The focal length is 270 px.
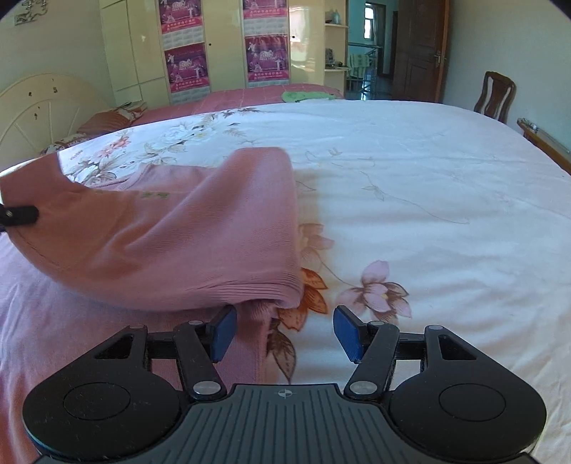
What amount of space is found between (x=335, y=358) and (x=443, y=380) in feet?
0.343

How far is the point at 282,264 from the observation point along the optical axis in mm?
147

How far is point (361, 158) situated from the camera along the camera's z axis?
318 mm

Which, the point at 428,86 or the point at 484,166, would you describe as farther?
the point at 428,86

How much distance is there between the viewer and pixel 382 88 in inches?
147.16

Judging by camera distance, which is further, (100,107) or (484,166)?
(100,107)

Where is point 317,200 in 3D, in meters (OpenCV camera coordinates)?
(0.031, -0.046, 0.260)

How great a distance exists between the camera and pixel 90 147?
0.457m

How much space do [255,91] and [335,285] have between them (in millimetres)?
1915

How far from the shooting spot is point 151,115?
1705mm

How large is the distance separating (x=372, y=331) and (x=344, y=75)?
10.365 feet

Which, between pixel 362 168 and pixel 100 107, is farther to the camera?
pixel 100 107

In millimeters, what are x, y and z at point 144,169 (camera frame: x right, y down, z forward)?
(-196, -108, 324)

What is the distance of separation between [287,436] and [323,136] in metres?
0.388

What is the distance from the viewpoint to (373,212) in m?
0.244

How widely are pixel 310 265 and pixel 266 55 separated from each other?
2534 millimetres

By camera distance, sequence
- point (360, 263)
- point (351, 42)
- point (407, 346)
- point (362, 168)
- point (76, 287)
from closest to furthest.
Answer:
point (407, 346), point (76, 287), point (360, 263), point (362, 168), point (351, 42)

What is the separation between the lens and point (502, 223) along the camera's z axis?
224 mm

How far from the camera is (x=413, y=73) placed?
7.762 feet

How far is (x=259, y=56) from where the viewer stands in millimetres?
2001

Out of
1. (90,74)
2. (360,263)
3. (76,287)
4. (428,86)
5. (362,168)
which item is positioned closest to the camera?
(76,287)

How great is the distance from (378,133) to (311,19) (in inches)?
93.50

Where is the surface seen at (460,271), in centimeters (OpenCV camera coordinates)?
(14.7, 2.1, 18.9)
